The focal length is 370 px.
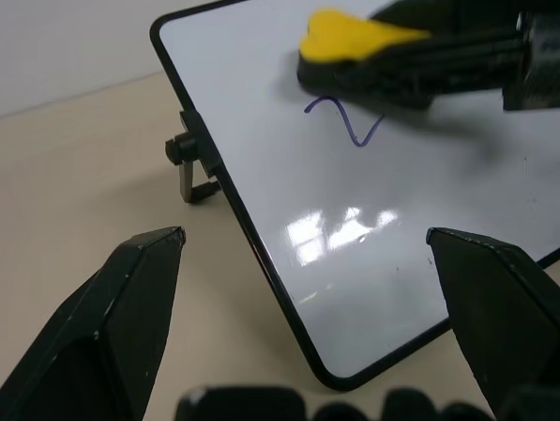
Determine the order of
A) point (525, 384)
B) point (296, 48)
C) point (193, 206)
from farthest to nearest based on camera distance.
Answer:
point (193, 206), point (296, 48), point (525, 384)

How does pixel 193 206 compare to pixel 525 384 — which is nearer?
pixel 525 384

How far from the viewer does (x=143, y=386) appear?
73 mm

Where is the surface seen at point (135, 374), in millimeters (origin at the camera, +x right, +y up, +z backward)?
(-27, -31, -69)

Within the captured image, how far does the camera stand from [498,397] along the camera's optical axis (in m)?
0.074

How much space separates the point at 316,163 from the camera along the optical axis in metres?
0.174

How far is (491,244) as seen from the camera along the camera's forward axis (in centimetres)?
7.9

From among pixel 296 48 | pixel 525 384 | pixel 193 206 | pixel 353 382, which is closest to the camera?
pixel 525 384

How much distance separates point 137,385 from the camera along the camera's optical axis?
0.070 metres

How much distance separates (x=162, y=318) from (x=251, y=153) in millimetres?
103

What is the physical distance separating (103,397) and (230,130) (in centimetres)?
13.2

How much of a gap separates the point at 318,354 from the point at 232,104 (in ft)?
0.393

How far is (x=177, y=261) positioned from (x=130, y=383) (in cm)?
3.9

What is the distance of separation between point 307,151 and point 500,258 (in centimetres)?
11.2

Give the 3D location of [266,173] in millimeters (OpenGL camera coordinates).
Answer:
(-6, 17, -171)

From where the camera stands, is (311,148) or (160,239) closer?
(160,239)

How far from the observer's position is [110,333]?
0.061m

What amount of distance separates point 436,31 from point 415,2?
0.017 m

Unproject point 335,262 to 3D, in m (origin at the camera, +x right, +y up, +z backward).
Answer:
(0.024, -0.023, -0.162)

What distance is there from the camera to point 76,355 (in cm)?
5.8

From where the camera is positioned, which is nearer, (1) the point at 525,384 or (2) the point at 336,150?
(1) the point at 525,384

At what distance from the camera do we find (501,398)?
0.240ft

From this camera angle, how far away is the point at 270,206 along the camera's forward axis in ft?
0.545
